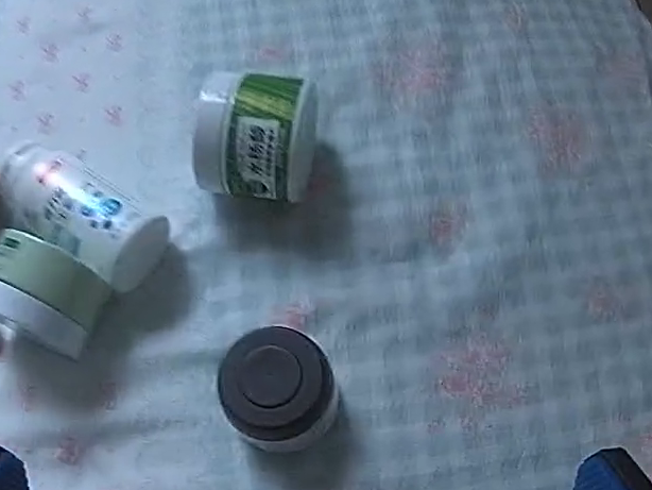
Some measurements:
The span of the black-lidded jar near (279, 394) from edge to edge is 0.052 metres.
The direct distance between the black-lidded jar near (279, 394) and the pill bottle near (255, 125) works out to 0.131 metres.
